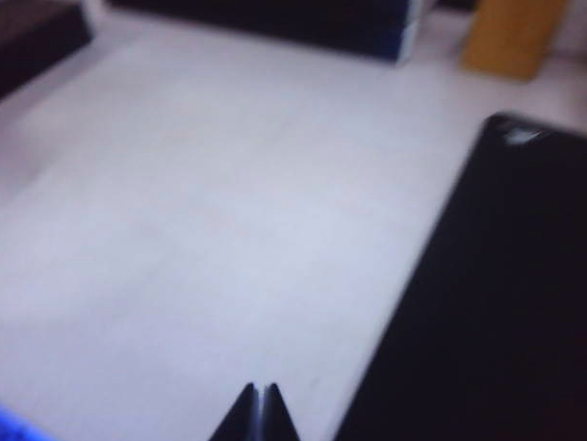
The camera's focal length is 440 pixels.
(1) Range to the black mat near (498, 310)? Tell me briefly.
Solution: Roughly 7.9 inches from the viewpoint.
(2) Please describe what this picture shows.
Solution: The picture shows a pale surface with a large black flat object on the right, the dark tips of a gripper at the bottom edge, and several partly visible dark objects and a yellowish-orange one along the top.
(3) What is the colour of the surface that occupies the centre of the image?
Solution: White or pale grey
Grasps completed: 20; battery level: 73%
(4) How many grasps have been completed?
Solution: 20 grasps
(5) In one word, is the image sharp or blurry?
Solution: Blurry
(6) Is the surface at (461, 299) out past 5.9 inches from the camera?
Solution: Yes
